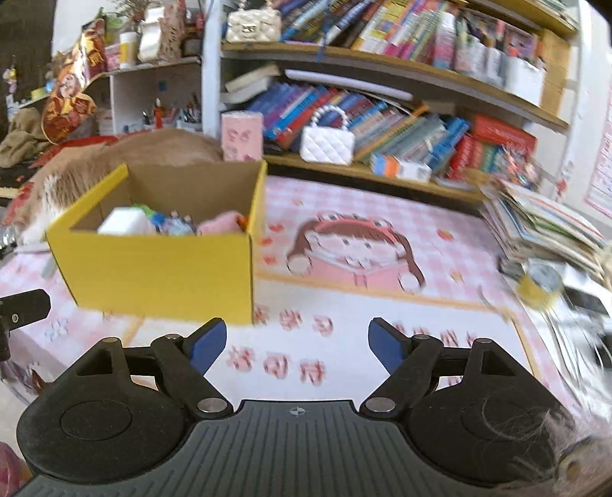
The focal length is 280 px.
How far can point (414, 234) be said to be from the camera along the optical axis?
506 mm

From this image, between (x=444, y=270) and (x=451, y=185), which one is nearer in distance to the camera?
(x=444, y=270)

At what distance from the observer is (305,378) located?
25.8 cm

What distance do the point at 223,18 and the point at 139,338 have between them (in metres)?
0.691

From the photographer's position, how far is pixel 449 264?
43.7 centimetres

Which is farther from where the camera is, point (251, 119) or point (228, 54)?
point (228, 54)

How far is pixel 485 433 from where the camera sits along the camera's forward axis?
0.131 feet

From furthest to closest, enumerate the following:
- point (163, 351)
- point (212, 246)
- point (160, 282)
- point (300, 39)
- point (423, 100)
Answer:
point (423, 100), point (300, 39), point (160, 282), point (212, 246), point (163, 351)

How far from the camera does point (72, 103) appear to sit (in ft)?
2.033

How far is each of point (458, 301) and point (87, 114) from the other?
1124mm

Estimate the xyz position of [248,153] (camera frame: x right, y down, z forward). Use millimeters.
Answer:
(-97, -208, 562)

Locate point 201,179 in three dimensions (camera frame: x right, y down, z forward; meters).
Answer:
(-0.145, -0.115, 0.415)

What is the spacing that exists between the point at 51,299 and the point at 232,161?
341 millimetres

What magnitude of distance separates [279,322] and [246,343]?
47 mm

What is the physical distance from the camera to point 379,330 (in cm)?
11.4

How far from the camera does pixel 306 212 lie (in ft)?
1.769

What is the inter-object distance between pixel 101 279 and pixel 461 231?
0.644 meters

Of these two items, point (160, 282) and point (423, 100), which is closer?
point (160, 282)

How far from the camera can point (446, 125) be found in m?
0.618

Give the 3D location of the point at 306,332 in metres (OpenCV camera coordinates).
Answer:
(0.011, 0.087, 0.306)

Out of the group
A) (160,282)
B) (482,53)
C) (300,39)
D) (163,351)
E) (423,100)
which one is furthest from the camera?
(423,100)

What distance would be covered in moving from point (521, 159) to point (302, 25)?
65.0cm

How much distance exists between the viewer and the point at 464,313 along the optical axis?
342mm
